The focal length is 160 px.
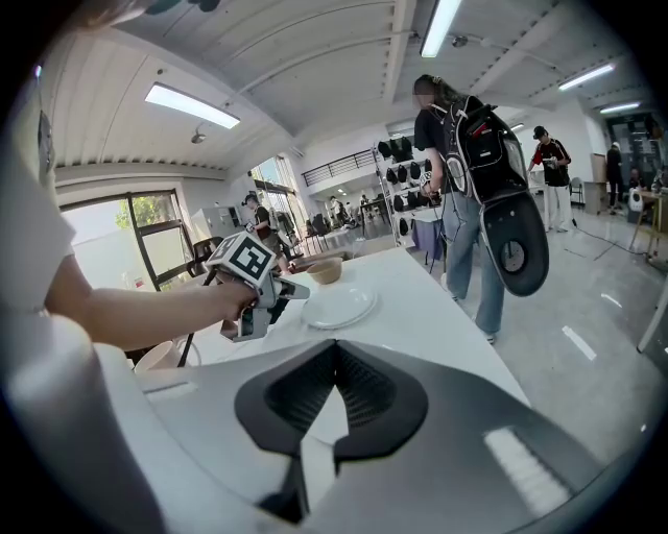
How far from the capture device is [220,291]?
20.4 cm

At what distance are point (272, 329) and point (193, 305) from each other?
0.172m

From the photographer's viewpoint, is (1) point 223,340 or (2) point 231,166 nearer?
(1) point 223,340

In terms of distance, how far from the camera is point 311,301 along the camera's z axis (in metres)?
0.352

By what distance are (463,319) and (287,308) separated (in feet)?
1.225

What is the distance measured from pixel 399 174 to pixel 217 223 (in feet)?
10.112

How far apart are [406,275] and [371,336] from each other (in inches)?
7.60

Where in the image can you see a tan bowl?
(326, 270)

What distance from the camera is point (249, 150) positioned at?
2685mm

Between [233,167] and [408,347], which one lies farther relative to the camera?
[233,167]

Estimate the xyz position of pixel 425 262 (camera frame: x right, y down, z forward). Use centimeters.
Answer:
(116.0, 0.1, 191.8)

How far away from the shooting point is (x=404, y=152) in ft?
6.498

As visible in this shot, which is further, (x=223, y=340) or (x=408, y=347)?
(x=223, y=340)

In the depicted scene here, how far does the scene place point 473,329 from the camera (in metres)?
0.155

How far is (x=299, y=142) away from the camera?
265.6 cm

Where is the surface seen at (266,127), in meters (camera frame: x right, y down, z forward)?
(-1.253, -2.399, 2.163)

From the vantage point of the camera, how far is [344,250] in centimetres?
325.6

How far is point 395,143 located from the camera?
75.25 inches
